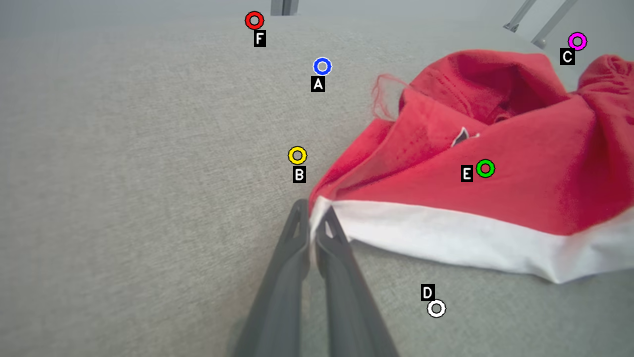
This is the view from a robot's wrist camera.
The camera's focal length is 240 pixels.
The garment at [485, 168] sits 123 mm from the camera.
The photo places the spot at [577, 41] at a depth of 801 mm.
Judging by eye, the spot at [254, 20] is 247 mm from the camera.
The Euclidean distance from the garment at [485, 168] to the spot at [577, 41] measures 1177 mm.
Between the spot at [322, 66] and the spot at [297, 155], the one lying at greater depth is the spot at [322, 66].
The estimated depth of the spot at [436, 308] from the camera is 112 mm.
